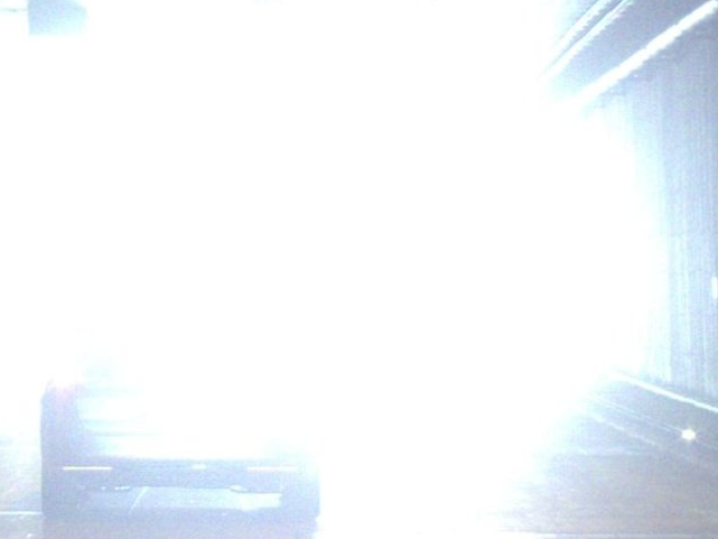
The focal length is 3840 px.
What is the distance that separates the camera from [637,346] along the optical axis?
5865 centimetres

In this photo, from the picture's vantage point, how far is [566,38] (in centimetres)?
5808

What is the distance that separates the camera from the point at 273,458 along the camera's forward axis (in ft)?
75.1

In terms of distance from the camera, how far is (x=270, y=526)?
2466 cm

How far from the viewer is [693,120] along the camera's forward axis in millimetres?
46408

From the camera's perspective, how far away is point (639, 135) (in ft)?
186
